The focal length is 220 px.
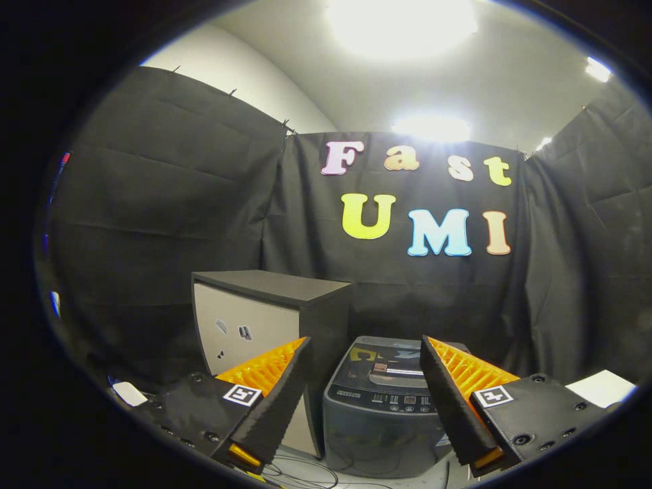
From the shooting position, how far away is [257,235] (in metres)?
1.326

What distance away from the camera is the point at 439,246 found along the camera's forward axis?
109.6 centimetres

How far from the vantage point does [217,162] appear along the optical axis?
1.052 metres

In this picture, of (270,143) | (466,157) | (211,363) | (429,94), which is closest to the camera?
(211,363)

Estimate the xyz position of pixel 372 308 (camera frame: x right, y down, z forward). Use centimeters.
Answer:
(23.9, 39.4, 112.4)

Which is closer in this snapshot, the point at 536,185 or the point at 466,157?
the point at 536,185

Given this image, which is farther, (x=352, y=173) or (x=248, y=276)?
(x=352, y=173)

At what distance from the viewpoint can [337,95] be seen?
226.2 cm

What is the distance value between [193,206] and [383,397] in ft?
3.798

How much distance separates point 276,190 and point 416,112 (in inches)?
92.92

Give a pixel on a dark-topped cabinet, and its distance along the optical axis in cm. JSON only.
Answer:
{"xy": [259, 312], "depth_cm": 45.7}

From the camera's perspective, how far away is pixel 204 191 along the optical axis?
101.2cm

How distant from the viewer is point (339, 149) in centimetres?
143.1

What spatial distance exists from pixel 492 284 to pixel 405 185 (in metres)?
0.854

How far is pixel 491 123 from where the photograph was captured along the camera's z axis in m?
1.921

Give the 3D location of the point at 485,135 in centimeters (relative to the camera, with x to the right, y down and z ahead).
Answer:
(214.9, -188.1, 219.9)

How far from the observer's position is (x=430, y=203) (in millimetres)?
1172

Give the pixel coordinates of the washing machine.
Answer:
(377, 422)

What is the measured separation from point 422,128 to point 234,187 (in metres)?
2.794
